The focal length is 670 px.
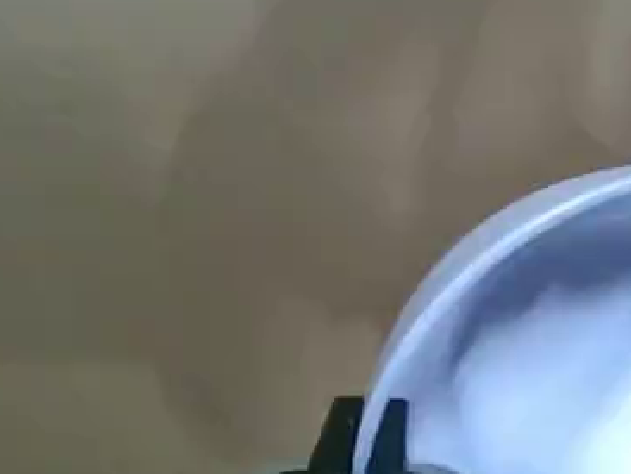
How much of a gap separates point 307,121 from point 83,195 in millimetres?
57

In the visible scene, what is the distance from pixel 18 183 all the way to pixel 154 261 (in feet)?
0.118

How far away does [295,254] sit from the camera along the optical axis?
18.0 centimetres

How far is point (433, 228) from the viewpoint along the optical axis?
18.2cm

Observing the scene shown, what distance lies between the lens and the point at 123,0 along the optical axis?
158 mm

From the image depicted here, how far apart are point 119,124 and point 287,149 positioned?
4.0cm

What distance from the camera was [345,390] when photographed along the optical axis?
0.192 metres

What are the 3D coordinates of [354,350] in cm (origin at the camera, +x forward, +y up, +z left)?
(18.9, -3.2, -1.1)

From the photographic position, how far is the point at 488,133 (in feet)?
0.576

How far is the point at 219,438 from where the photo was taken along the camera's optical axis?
0.629 feet

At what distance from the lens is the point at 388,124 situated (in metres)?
0.172

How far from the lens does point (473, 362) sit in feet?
0.576

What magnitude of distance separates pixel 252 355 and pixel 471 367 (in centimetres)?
5.9

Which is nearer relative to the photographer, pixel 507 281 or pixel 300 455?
pixel 507 281

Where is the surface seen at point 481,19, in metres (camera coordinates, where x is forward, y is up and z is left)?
(0.167, 0.056, -0.043)

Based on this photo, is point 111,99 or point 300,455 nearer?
point 111,99

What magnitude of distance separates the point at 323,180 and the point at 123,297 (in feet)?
0.193

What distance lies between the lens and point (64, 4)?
158 millimetres

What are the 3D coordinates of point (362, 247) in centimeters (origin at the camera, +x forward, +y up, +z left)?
(18.1, -0.3, -1.3)

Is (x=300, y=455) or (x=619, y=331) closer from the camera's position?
(x=619, y=331)
